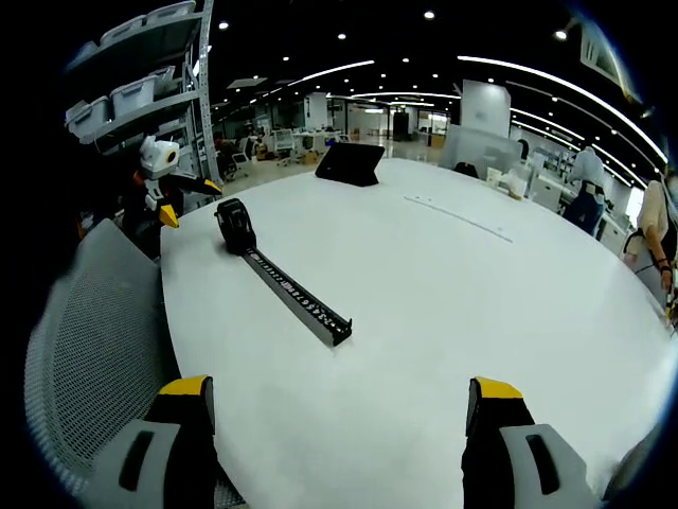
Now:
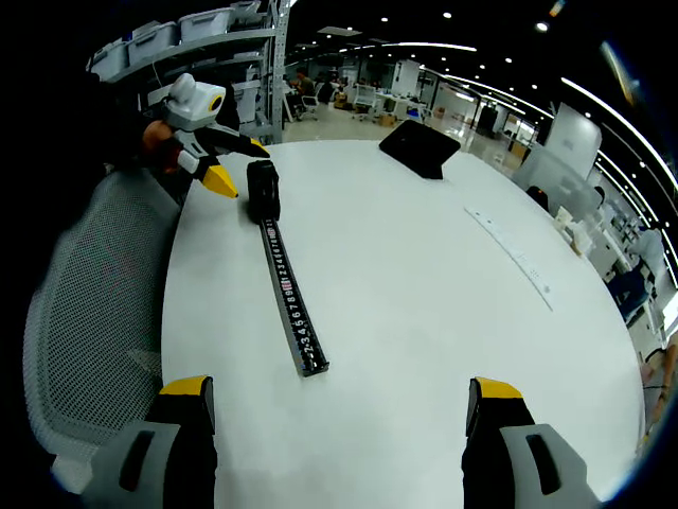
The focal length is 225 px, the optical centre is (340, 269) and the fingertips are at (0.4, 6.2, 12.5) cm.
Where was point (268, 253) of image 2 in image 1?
[260, 271]
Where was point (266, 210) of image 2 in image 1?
[244, 243]
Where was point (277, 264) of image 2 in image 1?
[271, 275]
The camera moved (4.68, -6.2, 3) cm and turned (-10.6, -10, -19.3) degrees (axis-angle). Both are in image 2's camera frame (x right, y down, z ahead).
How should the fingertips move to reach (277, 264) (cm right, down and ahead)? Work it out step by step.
Match in image 1: (271, 275)
Lens distortion: small
With the camera's turn undone = (271, 275) rotated by (10.6, 10, 19.3) degrees = (319, 218)
Parallax in y = 218 − 264 = -46 px
Pixels from centre = 218 − 269 = -51 px
Depth = (focal length × move down − pixels from centre × move ahead) ÷ parallax = (225 × (-6.2) − (-51) × 3) ÷ (-46) = (-1395 − (-153)) ÷ (-46) = -1242 ÷ (-46) = 27.0 cm
Right of the camera ≈ -7.8 cm
Down from the camera ≈ -0.6 cm
From the fingertips = (right, down, depth) − fingertips = (-7.8, -0.6, 27.0) − (0.4, 6.2, 12.5) = (-8.2, -6.8, 14.5) cm
Would the fingertips close on that exact spot? no
